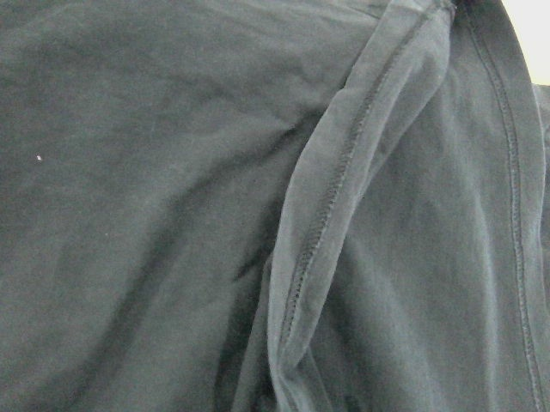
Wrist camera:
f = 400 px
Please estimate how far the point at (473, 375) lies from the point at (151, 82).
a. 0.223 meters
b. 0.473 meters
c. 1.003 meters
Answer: a. 0.223 meters
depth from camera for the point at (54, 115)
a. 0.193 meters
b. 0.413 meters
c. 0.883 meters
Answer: a. 0.193 meters
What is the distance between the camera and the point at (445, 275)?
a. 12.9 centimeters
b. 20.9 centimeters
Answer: b. 20.9 centimeters
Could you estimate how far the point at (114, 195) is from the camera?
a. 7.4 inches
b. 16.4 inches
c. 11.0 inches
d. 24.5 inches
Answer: a. 7.4 inches
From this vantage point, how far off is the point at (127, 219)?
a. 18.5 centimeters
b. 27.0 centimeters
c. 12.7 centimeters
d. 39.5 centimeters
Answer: a. 18.5 centimeters
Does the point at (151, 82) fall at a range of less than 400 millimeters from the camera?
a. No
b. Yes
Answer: b. Yes
